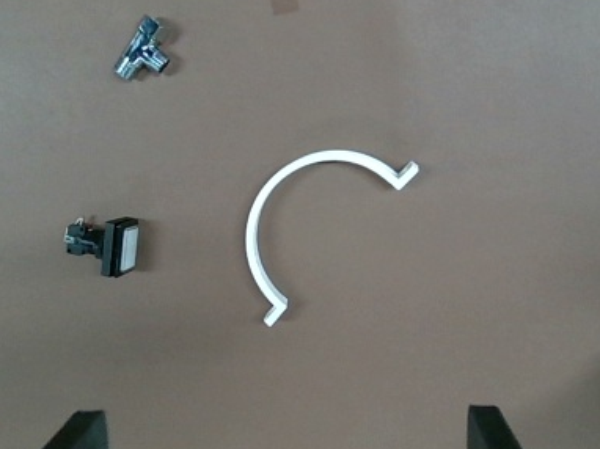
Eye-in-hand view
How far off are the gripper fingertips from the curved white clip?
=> Approximately 387 mm.
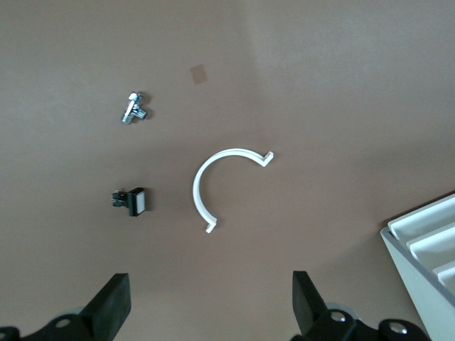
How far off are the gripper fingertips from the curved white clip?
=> Approximately 356 mm.
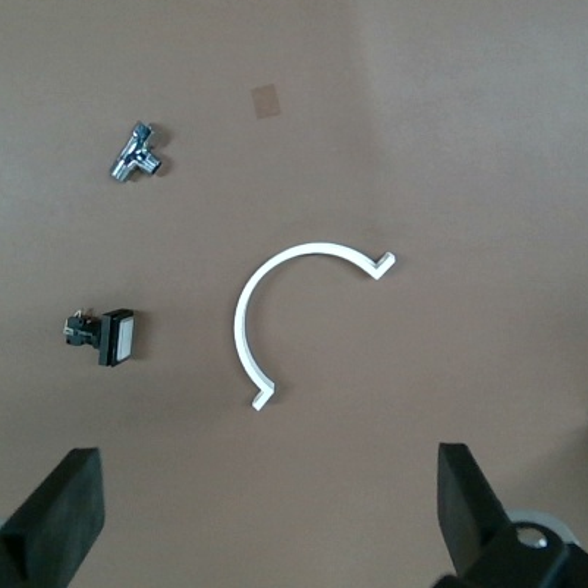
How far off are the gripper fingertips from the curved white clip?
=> Approximately 389 mm.
